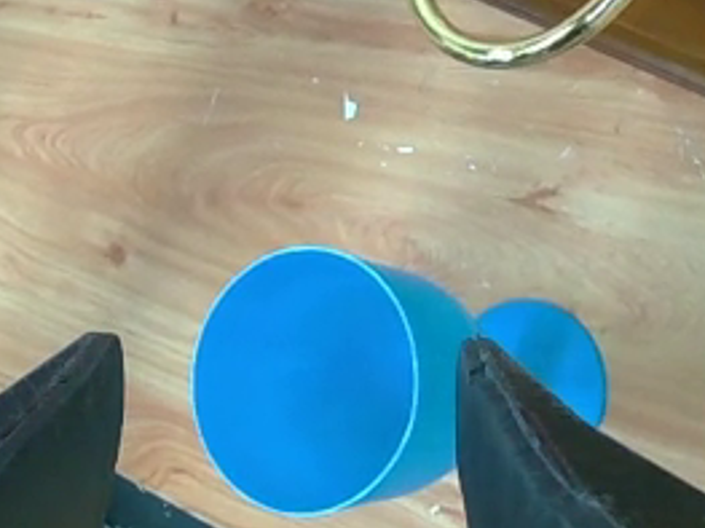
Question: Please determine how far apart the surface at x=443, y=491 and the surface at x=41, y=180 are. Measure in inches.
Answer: Roughly 13.2 inches.

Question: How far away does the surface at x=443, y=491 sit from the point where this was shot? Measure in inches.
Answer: The camera is 18.5 inches from the surface at x=443, y=491.

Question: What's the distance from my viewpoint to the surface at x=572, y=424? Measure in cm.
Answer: I'd estimate 10.9 centimeters.

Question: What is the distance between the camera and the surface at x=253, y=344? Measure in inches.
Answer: It's 13.7 inches away.

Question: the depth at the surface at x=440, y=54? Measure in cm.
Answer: Somewhere near 50.0 centimeters.

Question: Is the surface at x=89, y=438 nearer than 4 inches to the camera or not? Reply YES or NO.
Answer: NO.

